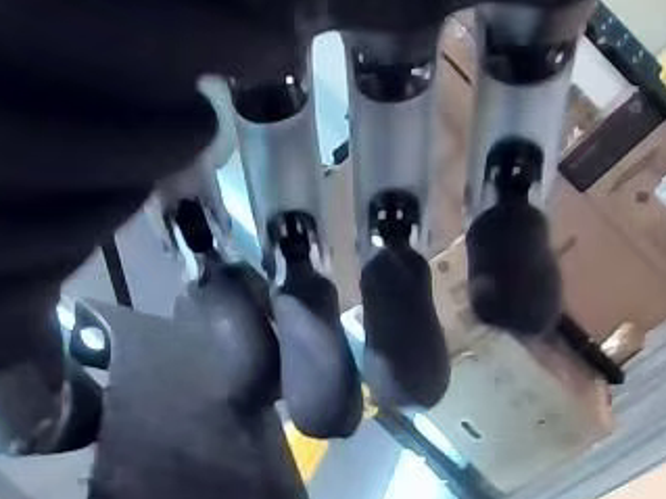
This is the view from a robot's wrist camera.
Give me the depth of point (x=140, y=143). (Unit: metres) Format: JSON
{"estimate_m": 0.071}

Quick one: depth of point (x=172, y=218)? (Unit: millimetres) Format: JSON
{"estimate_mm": 147}

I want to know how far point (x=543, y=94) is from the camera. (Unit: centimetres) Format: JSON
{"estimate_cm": 12.2}

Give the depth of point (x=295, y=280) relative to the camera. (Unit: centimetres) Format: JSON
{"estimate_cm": 12.5}

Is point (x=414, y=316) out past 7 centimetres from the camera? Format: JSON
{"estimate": true}

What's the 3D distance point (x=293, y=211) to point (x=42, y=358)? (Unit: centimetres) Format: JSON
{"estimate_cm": 6.7}

